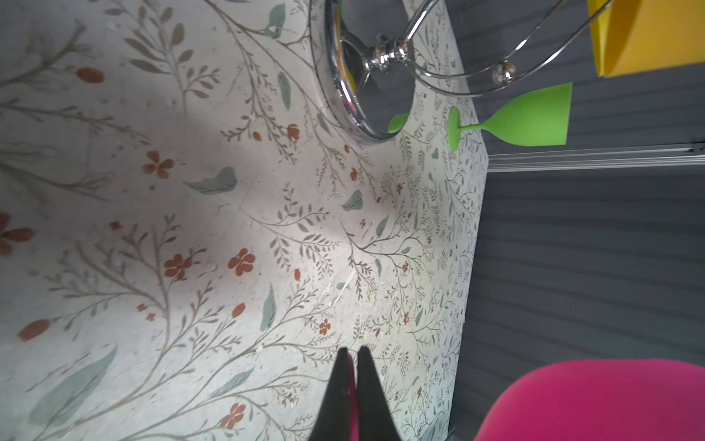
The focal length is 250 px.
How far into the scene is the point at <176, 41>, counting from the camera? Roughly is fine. Estimated at 12 cm.
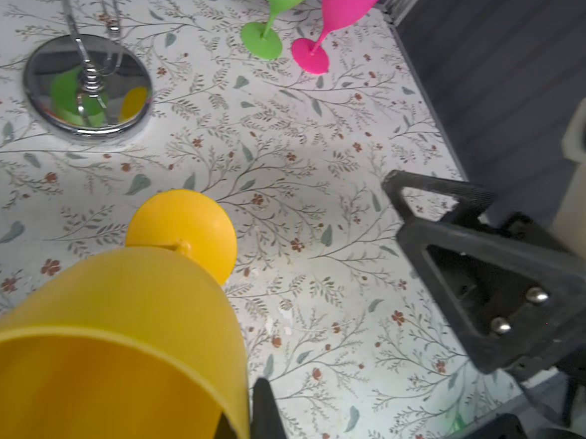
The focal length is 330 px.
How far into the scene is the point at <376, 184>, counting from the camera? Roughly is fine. Estimated at 55 cm.
